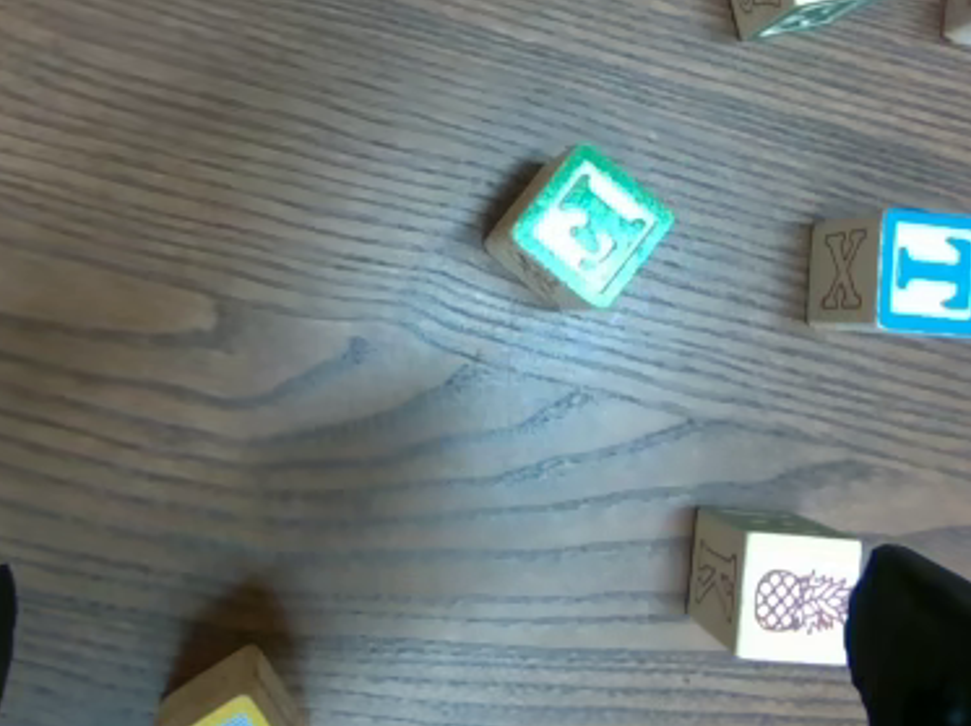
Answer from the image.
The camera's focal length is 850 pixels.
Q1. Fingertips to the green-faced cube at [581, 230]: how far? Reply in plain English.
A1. Straight-line range from the fingertips to the green-faced cube at [581, 230]: 4.9 inches.

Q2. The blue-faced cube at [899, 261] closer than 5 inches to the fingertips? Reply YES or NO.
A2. NO.

